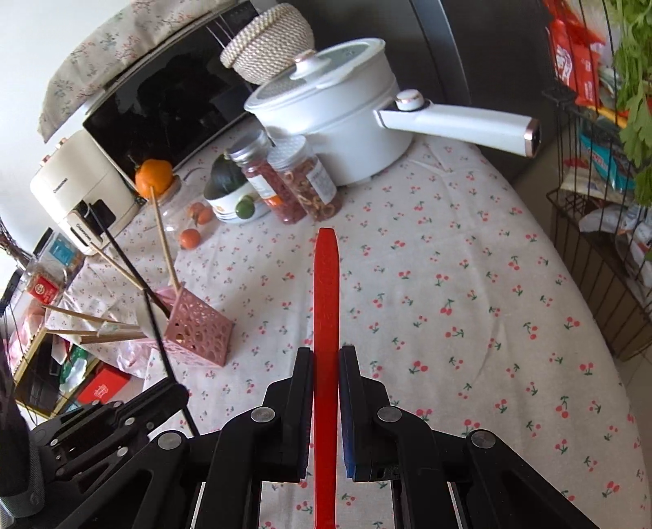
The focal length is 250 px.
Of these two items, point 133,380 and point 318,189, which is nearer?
point 318,189

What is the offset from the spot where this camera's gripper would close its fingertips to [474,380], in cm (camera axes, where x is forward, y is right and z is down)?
(9.5, 12.5, 5.5)

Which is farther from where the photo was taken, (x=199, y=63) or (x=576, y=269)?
(x=199, y=63)

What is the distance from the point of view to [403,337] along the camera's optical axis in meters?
0.282

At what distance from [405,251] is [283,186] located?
8.03 inches

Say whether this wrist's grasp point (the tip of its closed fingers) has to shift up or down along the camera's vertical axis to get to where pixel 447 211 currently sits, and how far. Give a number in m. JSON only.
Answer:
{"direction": "up", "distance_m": 0.114}

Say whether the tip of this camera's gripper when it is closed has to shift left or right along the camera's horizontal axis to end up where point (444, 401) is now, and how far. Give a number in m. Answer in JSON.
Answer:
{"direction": "right", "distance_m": 0.099}

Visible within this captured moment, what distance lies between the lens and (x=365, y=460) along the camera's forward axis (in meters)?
0.065

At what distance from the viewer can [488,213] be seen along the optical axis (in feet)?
1.038

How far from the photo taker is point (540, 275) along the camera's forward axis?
0.799 feet

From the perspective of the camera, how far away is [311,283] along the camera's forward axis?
380 mm

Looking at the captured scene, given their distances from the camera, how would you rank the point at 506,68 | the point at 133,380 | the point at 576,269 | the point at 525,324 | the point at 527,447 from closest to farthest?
the point at 527,447, the point at 525,324, the point at 576,269, the point at 506,68, the point at 133,380

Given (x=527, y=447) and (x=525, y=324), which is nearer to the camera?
(x=527, y=447)

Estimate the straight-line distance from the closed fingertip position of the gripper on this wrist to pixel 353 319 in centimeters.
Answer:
19.4

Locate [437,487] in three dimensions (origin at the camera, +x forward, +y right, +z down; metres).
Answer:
(0.048, 0.023, 0.045)

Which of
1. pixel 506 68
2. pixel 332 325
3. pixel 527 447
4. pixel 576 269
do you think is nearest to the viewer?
pixel 332 325

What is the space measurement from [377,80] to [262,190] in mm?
227

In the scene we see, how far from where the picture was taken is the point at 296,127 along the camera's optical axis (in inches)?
14.51

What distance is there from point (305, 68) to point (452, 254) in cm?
33.3

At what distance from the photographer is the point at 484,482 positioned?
48mm

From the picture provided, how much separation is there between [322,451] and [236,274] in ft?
1.258

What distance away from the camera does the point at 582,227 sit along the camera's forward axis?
322 mm

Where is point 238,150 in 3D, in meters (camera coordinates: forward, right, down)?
(0.376, -0.122, -0.169)

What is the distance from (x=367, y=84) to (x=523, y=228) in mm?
262

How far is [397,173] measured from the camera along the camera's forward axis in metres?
0.431

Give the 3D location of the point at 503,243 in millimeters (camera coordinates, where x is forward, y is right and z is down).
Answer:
(286, 191, -32)

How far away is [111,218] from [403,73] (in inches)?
30.73
